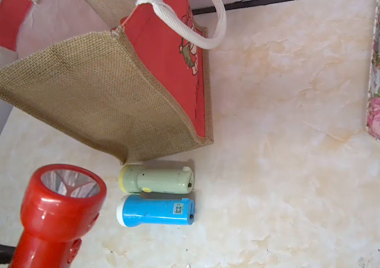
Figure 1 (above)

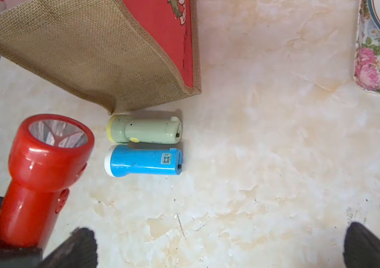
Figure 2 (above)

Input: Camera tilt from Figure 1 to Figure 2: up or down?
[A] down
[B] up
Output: A
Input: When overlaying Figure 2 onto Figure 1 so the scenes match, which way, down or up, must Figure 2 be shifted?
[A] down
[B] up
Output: A
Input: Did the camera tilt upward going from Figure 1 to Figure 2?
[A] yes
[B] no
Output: B
